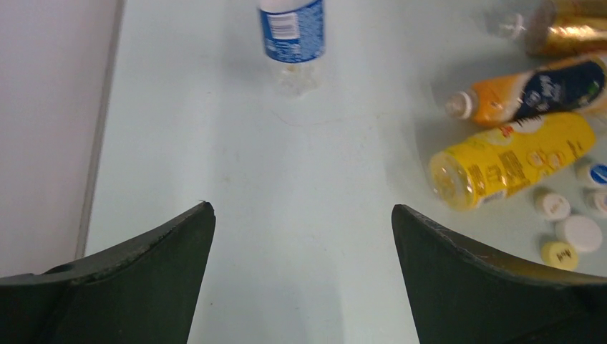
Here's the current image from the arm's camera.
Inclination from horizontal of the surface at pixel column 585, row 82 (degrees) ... 25
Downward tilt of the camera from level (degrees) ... 72
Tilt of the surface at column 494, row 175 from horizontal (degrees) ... 23
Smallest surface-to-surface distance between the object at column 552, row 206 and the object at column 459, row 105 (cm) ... 12
